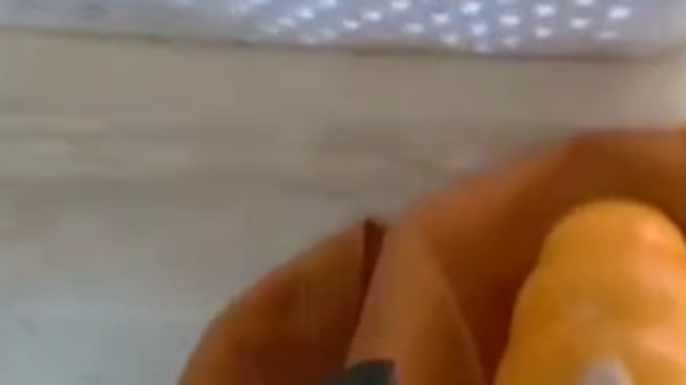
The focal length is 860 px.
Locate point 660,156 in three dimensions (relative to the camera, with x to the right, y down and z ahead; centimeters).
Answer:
(5.7, -0.7, 14.8)

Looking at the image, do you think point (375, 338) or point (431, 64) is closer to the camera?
point (375, 338)

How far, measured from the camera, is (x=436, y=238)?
150 millimetres

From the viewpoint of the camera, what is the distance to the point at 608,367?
0.411 feet

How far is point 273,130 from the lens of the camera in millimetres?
183

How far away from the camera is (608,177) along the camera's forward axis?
15.0 centimetres

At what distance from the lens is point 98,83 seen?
19.3 cm

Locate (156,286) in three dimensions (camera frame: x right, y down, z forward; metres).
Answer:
(-0.037, 0.019, 0.185)

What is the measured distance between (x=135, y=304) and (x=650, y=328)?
106 mm

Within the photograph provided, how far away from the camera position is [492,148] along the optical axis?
17.2 centimetres

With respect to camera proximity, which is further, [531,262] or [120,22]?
[120,22]

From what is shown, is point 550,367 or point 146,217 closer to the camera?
point 550,367

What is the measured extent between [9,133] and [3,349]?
0.04m

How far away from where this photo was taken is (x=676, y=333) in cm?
12.9

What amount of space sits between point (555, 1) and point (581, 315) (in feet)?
0.16

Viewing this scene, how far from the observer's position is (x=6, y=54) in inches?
7.78

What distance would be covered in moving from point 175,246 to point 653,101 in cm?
10.2

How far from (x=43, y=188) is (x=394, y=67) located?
0.08 m

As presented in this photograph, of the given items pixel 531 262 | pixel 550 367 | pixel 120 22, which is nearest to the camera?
pixel 550 367

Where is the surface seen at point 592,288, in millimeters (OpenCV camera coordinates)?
(40, 15, 132)

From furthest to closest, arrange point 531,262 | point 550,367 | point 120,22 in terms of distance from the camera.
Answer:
1. point 120,22
2. point 531,262
3. point 550,367

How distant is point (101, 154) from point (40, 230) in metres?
0.02

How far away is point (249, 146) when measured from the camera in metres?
0.18
